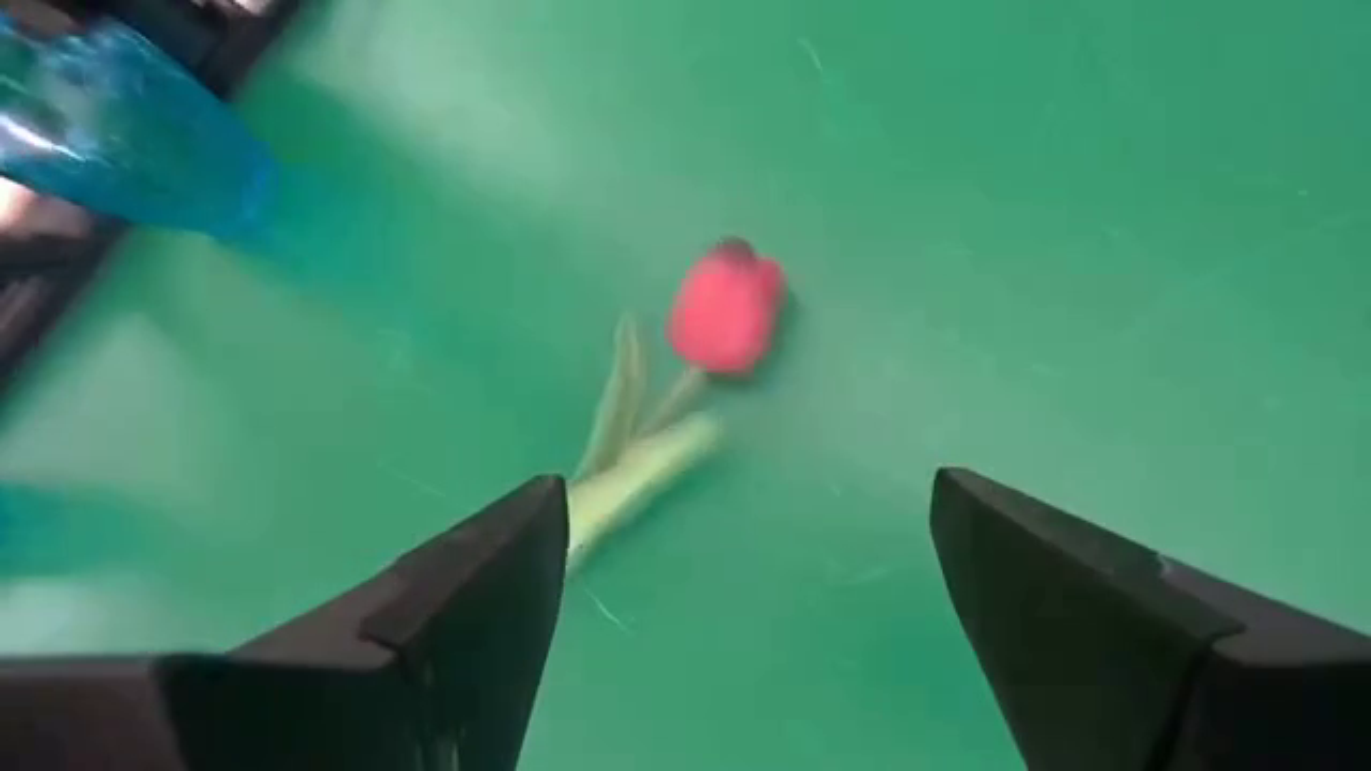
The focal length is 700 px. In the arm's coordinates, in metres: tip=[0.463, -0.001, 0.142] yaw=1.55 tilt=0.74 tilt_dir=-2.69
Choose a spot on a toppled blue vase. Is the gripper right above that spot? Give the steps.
Toppled blue vase: pixel (125, 142)
Where the gripper would land: (874, 543)
Gap right in the picture: about -0.287 m
Gap up in the picture: about 0.168 m
Picture right, in the arm's axes = (cos(yaw), sin(yaw)) = (cos(1.55), sin(1.55)) = (0.021, 1.000)
Picture up, in the arm's axes = (-sin(yaw), cos(yaw)) = (-1.000, 0.021)
Move = gap right * picture right + gap up * picture up = -0.287 * (0.021, 1.000) + 0.168 * (-1.000, 0.021) = (-0.174, -0.283) m
Goal = tip + move = (0.463, -0.001) + (-0.174, -0.283) = (0.289, -0.284) m
Distance to move = sqrt((-0.174)^2 + (-0.283)^2) = 0.332 m
Lined up (within 0.02 m)? 0.332 >= 0.02, so no
